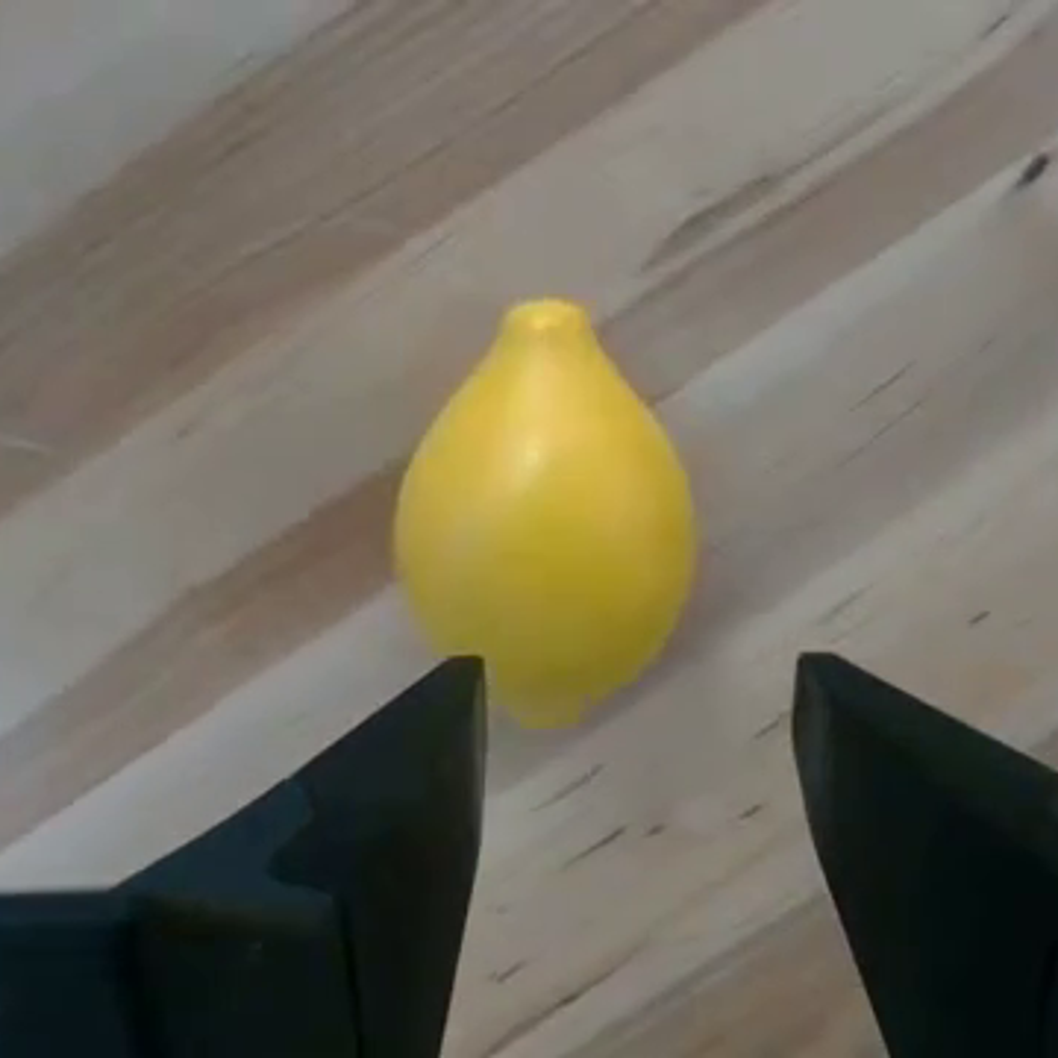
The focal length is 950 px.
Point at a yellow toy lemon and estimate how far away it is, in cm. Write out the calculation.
Pixel: (548, 504)
Opposite edges: (453, 398), (644, 666)
Apparent size = sqrt((644 - 453)^2 + (666 - 398)^2) = 329 px
True size ≈ 5.2 cm
Depth = focal length * true size / apparent size = 950 * 5.2 / 329 = 15.0 cm
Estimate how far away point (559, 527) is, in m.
0.137
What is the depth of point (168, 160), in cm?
14.4
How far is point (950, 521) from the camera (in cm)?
18.0
